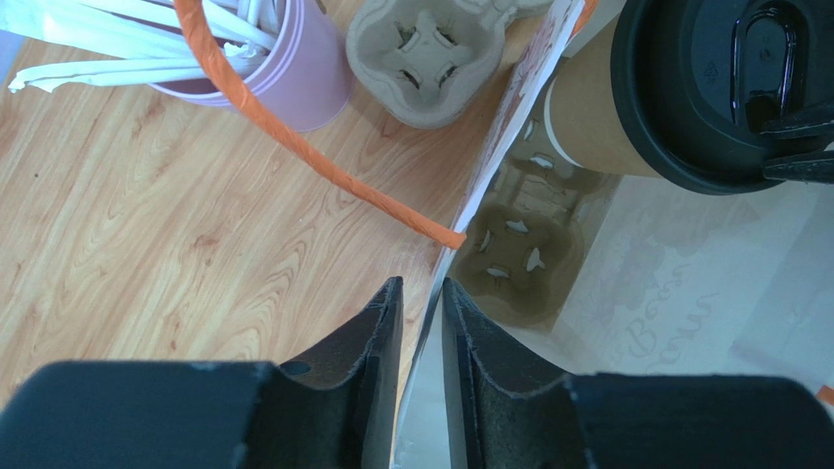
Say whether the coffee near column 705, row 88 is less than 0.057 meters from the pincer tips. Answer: No.
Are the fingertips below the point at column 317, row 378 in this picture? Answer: No.
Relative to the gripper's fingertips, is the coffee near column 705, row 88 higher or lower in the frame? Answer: Higher.
